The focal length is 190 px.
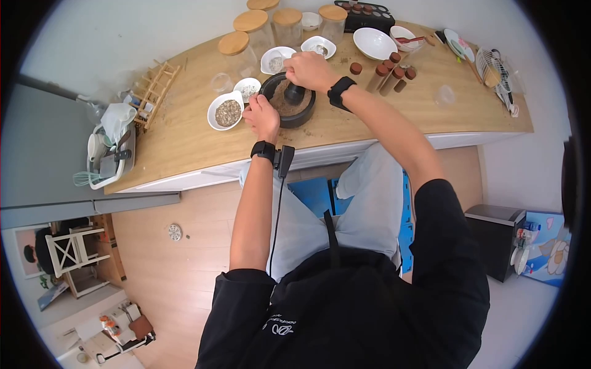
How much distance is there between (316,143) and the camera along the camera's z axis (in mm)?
499

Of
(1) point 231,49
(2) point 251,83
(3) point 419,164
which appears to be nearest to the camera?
(3) point 419,164

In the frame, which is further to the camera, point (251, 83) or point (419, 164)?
point (251, 83)

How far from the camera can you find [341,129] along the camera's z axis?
19.36 inches

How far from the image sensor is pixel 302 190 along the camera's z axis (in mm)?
1230

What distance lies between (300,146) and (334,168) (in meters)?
0.792

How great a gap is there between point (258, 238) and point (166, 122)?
1.841 ft

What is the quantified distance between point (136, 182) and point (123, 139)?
18.9cm

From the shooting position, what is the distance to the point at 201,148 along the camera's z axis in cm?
53.3

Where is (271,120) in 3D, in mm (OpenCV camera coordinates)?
(-34, -137, 389)

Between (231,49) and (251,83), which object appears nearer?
(231,49)

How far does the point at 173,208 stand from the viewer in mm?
1378

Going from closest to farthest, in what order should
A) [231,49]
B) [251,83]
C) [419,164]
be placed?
[419,164], [231,49], [251,83]

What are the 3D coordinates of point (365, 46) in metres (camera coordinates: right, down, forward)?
(0.257, -0.457, 0.463)

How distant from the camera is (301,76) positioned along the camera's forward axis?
33.8 cm

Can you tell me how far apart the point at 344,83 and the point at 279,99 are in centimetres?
20.0

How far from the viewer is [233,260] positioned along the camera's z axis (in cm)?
28.6

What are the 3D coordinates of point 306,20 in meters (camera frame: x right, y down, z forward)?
(0.067, -0.587, 0.484)

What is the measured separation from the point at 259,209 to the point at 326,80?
275 millimetres

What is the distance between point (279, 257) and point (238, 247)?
245 millimetres

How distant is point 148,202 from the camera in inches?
53.98

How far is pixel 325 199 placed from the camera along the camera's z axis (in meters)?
1.113
